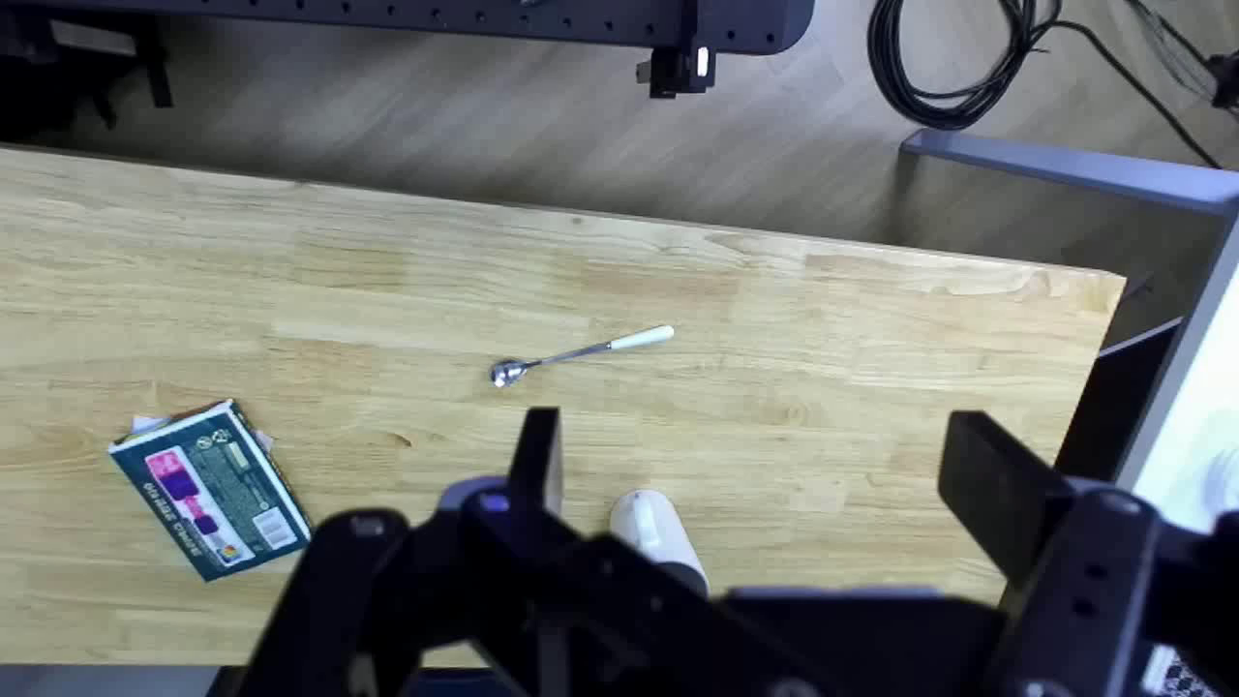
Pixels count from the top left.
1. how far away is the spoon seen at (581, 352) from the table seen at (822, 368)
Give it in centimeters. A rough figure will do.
about 24cm
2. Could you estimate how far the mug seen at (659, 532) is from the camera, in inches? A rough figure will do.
about 25in
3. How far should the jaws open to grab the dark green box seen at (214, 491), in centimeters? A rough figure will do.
about 12cm
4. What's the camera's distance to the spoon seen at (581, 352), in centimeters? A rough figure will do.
about 67cm
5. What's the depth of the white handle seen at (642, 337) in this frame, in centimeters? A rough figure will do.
about 67cm
